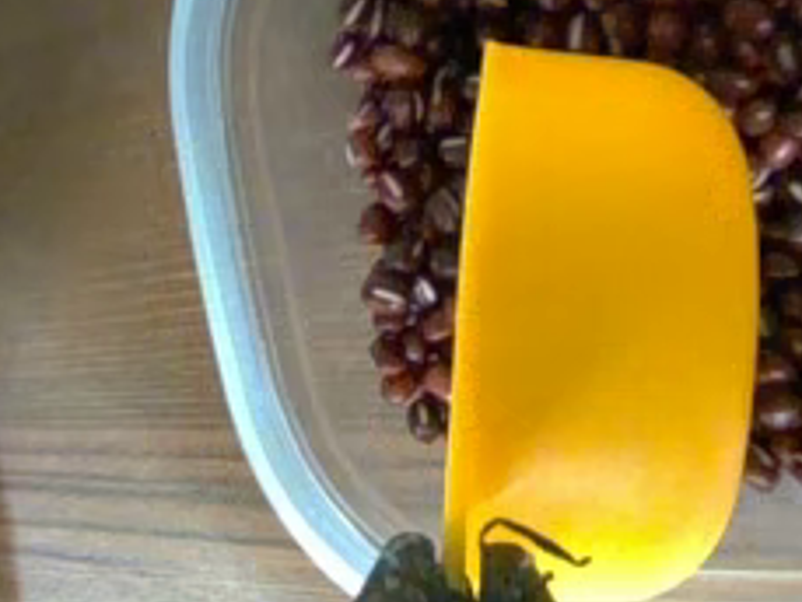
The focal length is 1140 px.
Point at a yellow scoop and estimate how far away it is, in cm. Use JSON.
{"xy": [607, 264], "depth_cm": 10.9}
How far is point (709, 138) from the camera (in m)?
0.12
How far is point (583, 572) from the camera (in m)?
0.11
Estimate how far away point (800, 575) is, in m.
0.13
